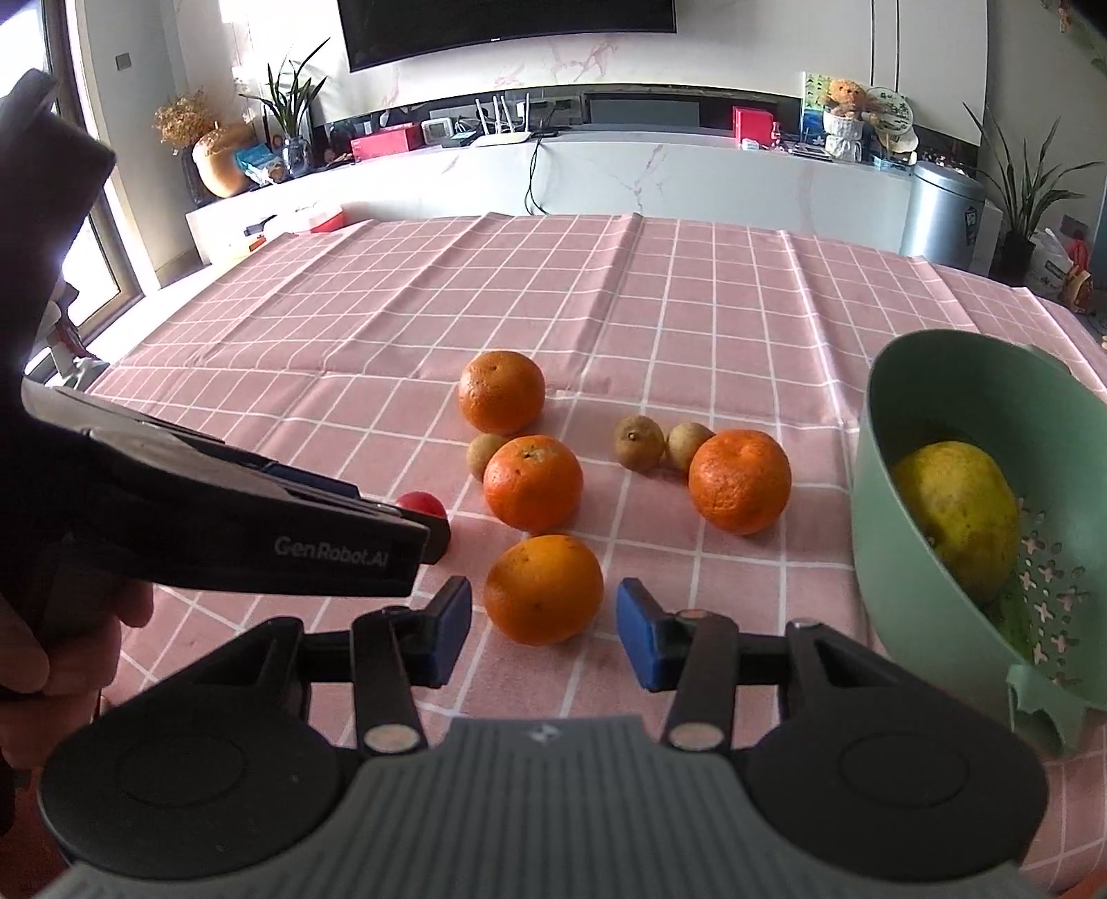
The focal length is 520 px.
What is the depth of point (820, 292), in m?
0.378
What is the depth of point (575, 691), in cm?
17.7
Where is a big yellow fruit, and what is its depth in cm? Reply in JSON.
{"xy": [955, 491], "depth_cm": 12.4}
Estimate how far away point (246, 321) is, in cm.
44.2
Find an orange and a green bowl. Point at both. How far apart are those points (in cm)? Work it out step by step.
Orange: at (544, 591), depth ≈ 17.0 cm
Green bowl: at (912, 588), depth ≈ 12.1 cm
Offset across the image ≈ 10.9 cm
Depth offset = 17.0 − 12.1 = 4.9 cm
Distance = √(offset across the image² + depth offset²) = √(10.9² + 4.9²) = 12.0 cm
